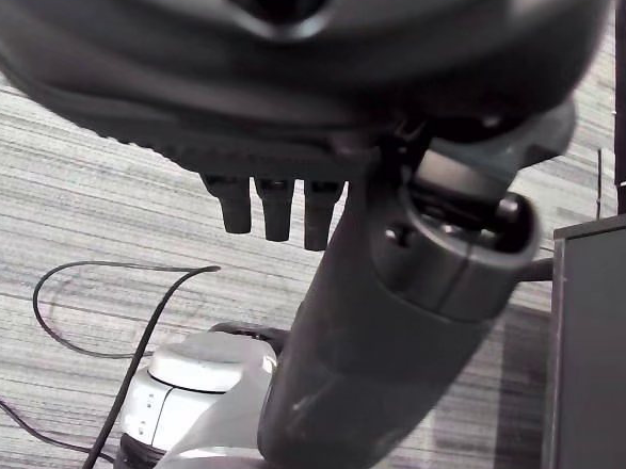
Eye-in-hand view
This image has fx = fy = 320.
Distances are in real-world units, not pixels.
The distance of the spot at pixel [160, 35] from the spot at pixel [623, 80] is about 139.2 cm.
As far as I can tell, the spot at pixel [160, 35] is 4.2 cm from the camera.
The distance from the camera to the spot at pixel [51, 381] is 53.3 cm.
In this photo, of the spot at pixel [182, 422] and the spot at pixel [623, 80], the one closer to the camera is the spot at pixel [182, 422].
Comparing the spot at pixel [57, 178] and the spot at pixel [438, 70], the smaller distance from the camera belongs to the spot at pixel [438, 70].
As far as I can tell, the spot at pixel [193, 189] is 63.9 cm from the camera.
